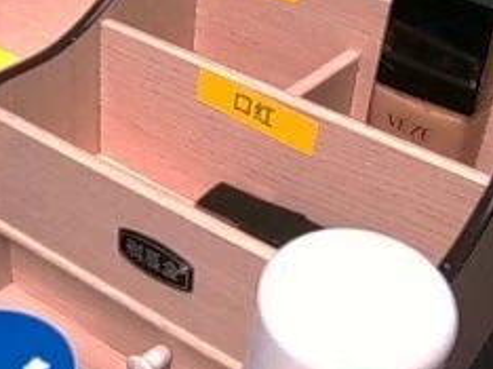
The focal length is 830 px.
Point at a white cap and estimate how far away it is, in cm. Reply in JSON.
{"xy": [359, 315], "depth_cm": 13.8}
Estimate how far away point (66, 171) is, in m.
0.266
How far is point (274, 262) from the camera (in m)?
0.146
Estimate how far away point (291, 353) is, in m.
0.132
